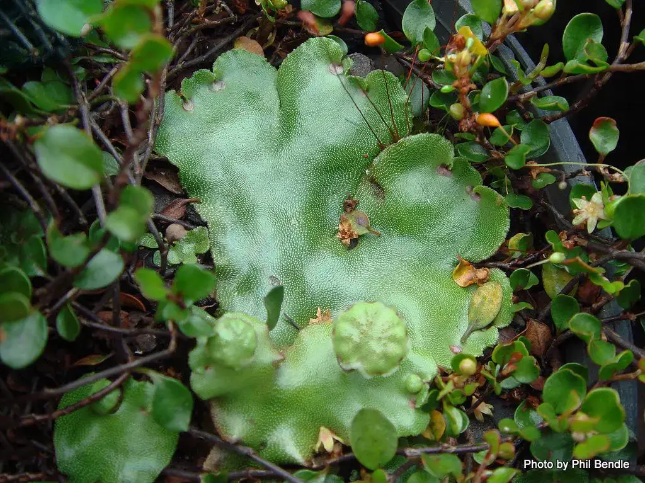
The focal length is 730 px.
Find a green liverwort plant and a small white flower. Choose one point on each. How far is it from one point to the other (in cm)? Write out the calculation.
Green liverwort plant: at (327, 245), depth ≈ 14.4 cm
Small white flower: at (589, 211), depth ≈ 12.9 cm
Difference across the image ≈ 4.6 cm
Depth difference = 14.4 - 12.9 = 1.5 cm
Straight-line distance = √(difference across the image² + depth difference²) = √(4.6² + 1.5²) = 4.8 cm
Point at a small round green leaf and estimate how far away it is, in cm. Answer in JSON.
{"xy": [69, 157], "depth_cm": 9.6}
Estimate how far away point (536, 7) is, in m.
0.126
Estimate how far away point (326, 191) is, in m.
0.147
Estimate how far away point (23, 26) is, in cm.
12.4
